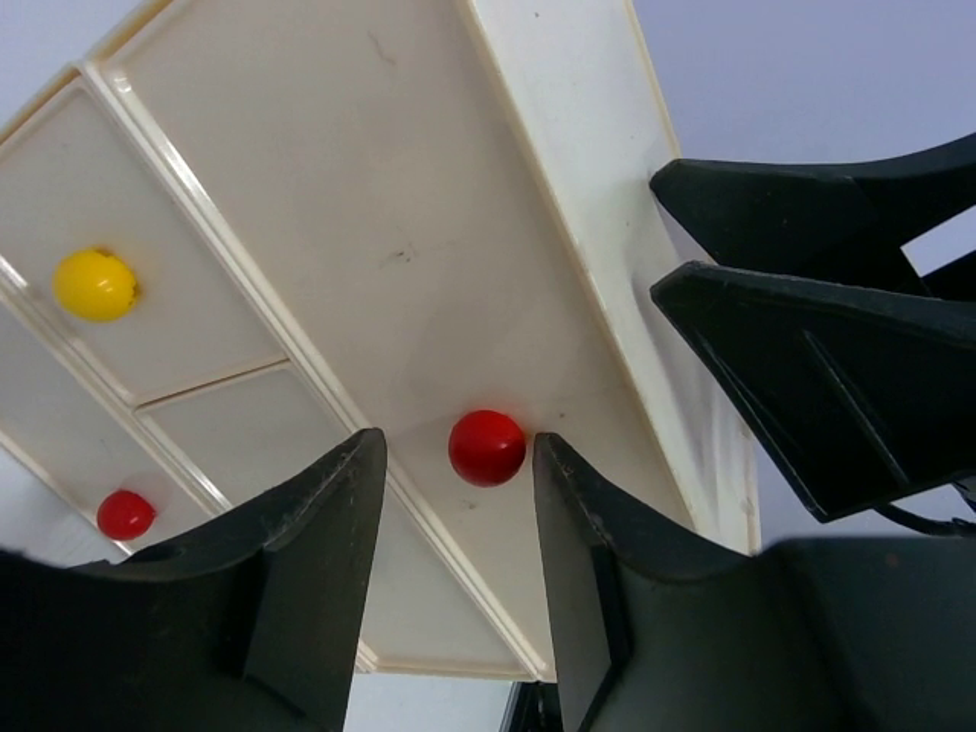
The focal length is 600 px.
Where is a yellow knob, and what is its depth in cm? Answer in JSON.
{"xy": [96, 288], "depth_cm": 14.6}
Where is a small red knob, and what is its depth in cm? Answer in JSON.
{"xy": [485, 446], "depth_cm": 13.9}
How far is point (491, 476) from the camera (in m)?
0.142
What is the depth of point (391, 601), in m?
0.214
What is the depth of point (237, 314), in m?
0.146
